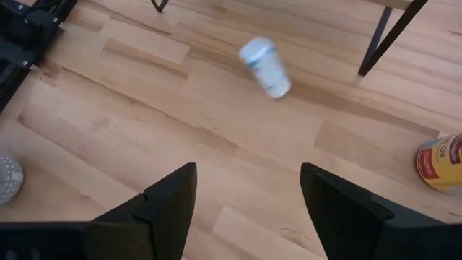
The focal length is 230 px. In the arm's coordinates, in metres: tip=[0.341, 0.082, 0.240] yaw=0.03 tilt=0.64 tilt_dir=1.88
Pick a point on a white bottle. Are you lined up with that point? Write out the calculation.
White bottle: at (258, 55)
Where the gripper would land if lowered vertically: (270, 185)
Error right in the image ≈ -0.006 m
Error up in the image ≈ 0.165 m
Image right, in the arm's axes = (cos(yaw), sin(yaw)) = (cos(0.03), sin(0.03)) = (1.000, 0.030)
Image up, in the arm's axes = (-sin(yaw), cos(yaw)) = (-0.030, 1.000)
Move = error right * image right + error up * image up = -0.006 * (1.000, 0.030) + 0.165 * (-0.030, 1.000) = (-0.011, 0.165) m
New position = tip + move = (0.341, 0.082) + (-0.011, 0.165) = (0.330, 0.247) m
Distance to move = sqrt((-0.011)^2 + 0.165^2) = 0.165 m
Lined up (within 0.02 m)? 0.165 >= 0.02, so no
